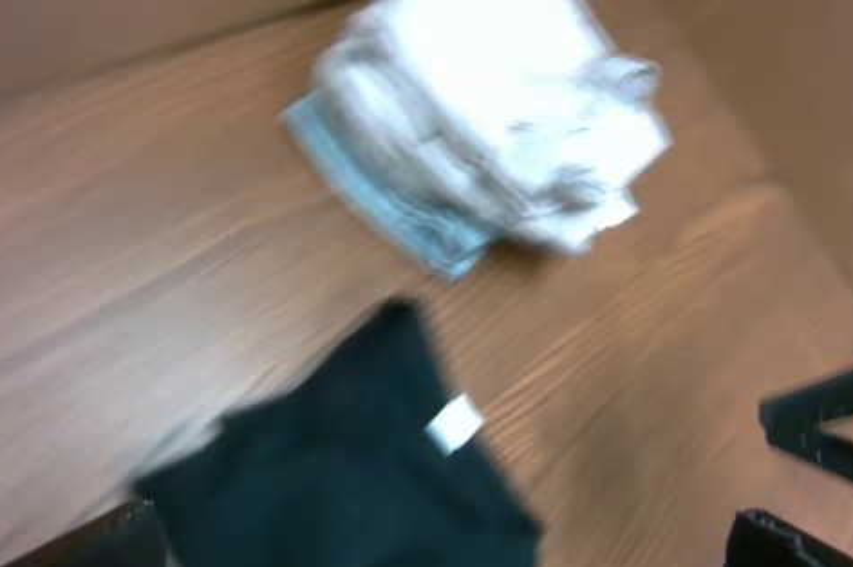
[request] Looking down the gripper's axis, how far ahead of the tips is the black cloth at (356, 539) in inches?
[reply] 7.9 inches
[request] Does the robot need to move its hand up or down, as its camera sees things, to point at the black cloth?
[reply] down
